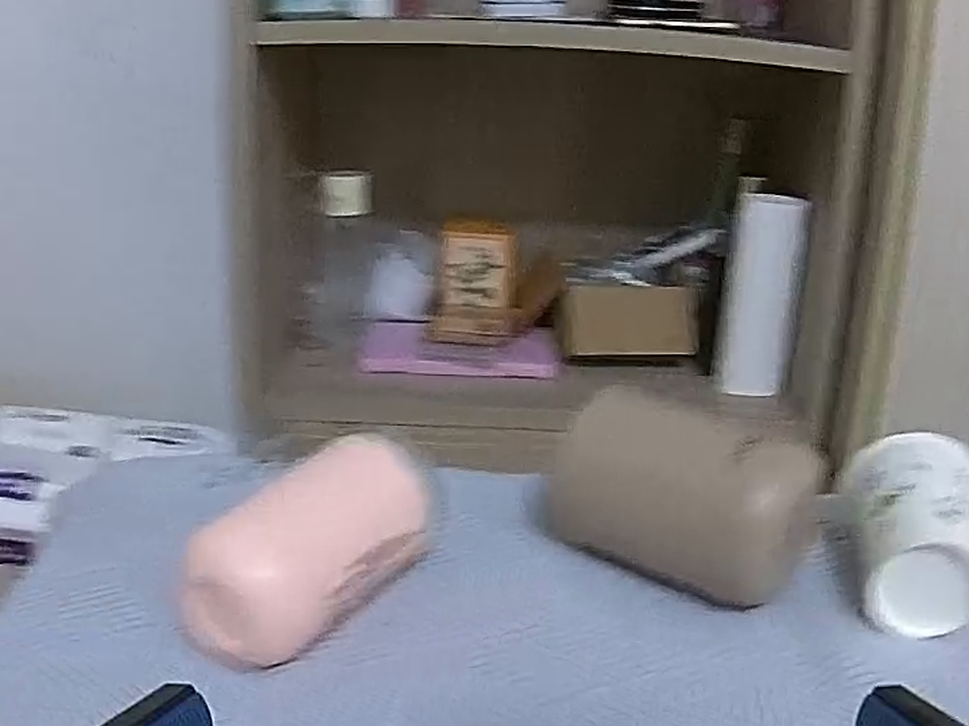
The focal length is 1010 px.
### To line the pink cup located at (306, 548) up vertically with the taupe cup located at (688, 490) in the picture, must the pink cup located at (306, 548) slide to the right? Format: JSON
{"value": "yes"}

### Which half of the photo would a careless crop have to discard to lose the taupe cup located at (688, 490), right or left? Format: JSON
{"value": "right"}

